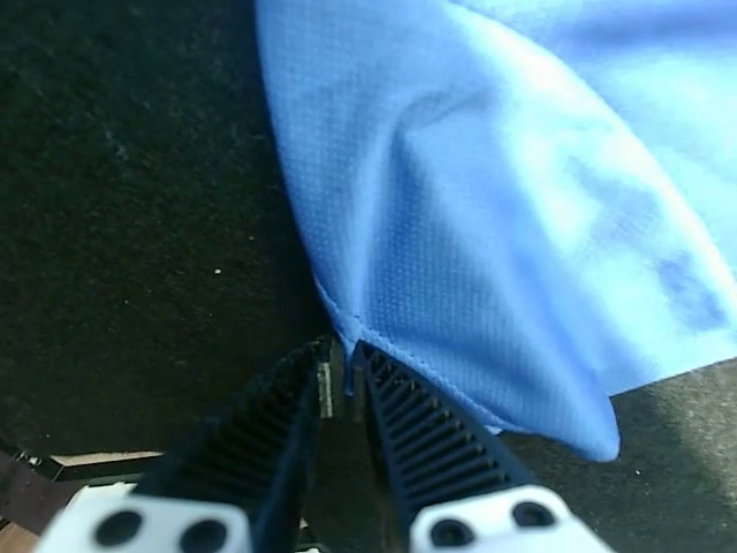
Compare the depth of the blue shirt near x=518, y=230 and the spot at pixel x=415, y=529; which is closer to the camera?
=> the spot at pixel x=415, y=529
